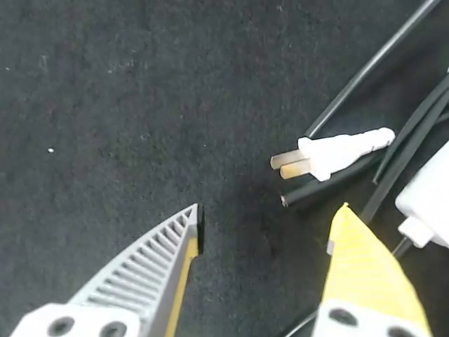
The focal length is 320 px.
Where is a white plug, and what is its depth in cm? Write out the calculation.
Position in the image: (321, 157)
Edges: (271, 164), (371, 152)
Size in the image = sqrt((371 - 271)**2 + (164 - 152)**2) = 101 px
Actual size ~ 4.3 cm
Distance = focal length * actual size / size in the image = 320 * 4.3 / 101 = 13.6 cm
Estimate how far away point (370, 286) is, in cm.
8.1
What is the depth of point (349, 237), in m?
0.100
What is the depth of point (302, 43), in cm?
15.2
